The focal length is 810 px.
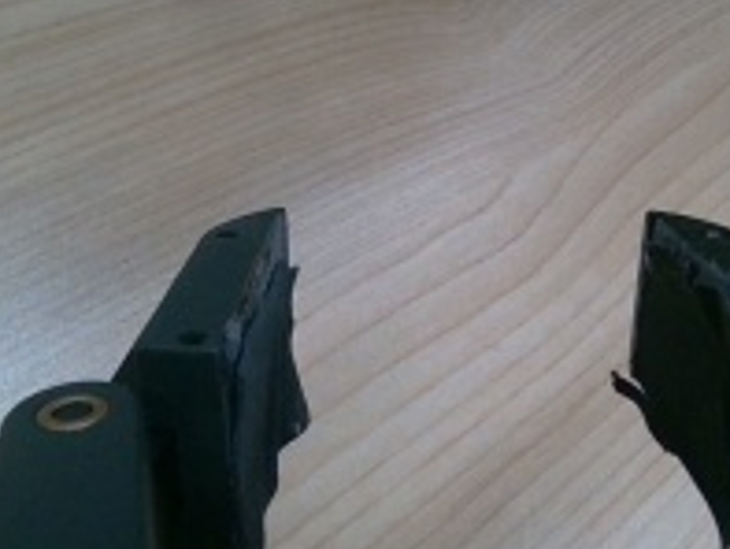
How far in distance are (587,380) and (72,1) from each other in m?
0.14

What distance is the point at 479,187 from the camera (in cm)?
18.7

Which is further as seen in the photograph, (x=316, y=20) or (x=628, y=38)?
(x=628, y=38)

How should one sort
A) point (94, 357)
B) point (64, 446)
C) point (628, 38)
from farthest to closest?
1. point (628, 38)
2. point (94, 357)
3. point (64, 446)

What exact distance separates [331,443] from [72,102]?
87 mm

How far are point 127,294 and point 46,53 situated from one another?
2.14 inches

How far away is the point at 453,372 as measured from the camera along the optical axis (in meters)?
0.17

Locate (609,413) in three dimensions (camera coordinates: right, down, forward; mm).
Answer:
(55, 31, 178)

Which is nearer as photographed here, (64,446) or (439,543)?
(64,446)

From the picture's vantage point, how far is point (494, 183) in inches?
7.44

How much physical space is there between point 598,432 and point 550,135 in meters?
0.07

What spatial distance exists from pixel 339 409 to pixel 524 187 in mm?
71

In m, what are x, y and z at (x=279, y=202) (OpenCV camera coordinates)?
(-0.018, -0.015, 0.171)

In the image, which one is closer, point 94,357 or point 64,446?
point 64,446

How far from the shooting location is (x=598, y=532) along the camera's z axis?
16.9cm

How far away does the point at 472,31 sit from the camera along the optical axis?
0.661ft

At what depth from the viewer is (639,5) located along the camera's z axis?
0.22m

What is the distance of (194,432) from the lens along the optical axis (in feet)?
0.25

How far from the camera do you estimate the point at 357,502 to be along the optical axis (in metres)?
0.16

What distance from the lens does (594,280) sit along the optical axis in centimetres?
18.9

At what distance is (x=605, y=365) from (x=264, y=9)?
11.3 centimetres

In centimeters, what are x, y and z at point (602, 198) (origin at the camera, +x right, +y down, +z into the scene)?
(5.9, -1.9, 19.7)

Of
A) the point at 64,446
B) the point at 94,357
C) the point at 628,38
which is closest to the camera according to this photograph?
the point at 64,446
